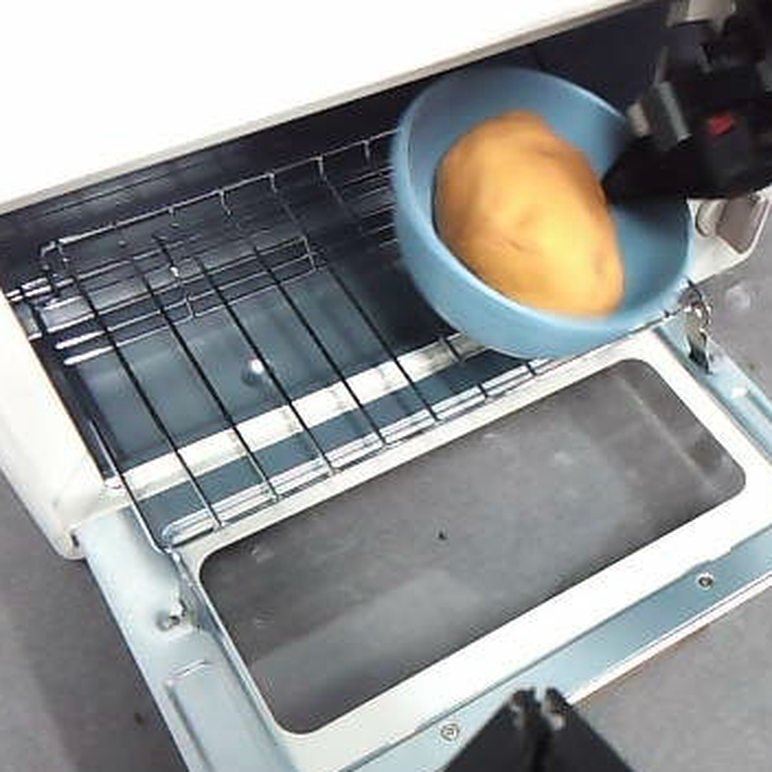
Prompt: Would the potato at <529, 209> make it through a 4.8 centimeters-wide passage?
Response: no

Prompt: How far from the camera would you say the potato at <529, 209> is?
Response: about 15.3 inches

